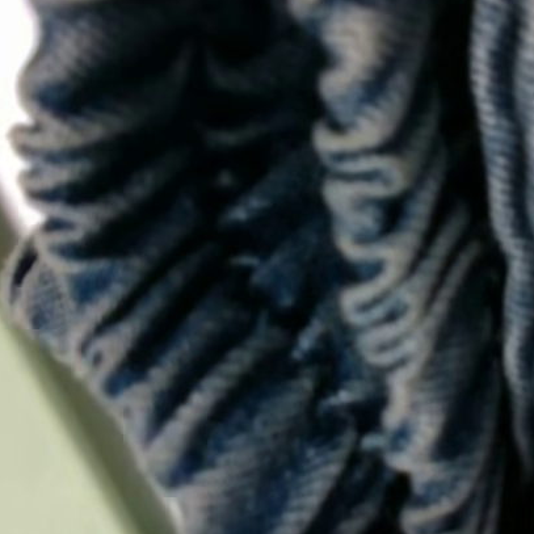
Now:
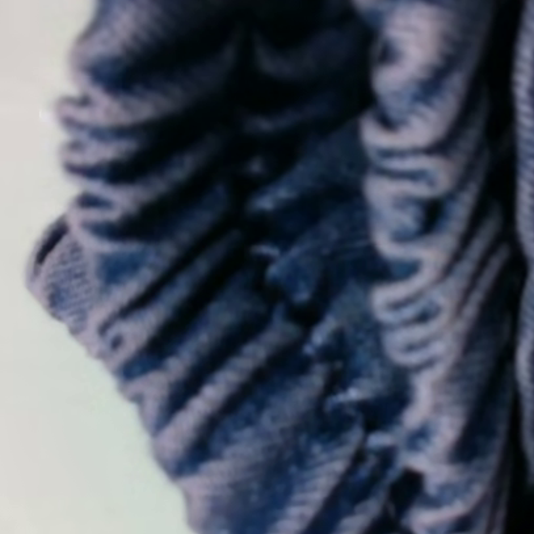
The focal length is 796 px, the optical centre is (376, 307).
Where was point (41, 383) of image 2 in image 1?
out of view
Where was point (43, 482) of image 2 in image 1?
out of view
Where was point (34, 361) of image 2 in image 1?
out of view
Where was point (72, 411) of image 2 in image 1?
out of view
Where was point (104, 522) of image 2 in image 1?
out of view
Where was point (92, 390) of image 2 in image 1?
out of view
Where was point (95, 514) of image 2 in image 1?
out of view
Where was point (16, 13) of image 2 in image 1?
out of view
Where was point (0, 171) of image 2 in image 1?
out of view
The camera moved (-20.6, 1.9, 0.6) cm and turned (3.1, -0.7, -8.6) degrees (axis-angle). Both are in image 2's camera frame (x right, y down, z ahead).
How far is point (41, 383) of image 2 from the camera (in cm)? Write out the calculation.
In image 1: out of view, so can't triangulate
Depth: about 21.6 cm
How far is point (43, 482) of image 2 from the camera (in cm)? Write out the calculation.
In image 1: out of view, so can't triangulate
Depth: about 22.4 cm
